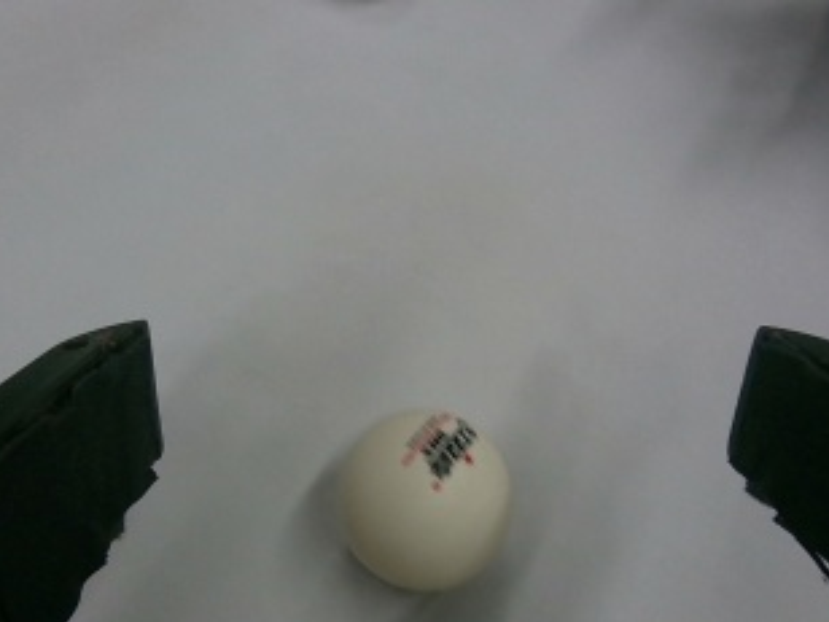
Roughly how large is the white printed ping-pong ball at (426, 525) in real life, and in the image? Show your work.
True size ≈ 3.8 cm
Edge pixels: (426, 413), (426, 591)
Size in pixels = 591 − 413 = 178 px
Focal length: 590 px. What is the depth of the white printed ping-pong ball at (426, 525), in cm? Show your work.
Depth = focal length × true size / size in pixels = 590 × 3.8 / 178 = 12.6 cm
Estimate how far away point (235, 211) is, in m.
0.20
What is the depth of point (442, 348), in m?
0.18
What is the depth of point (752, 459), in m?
0.09
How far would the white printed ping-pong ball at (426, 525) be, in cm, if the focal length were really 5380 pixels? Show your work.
Depth = focal length × true size / size in pixels = 5380 × 3.8 / 178 = 114.9 cm
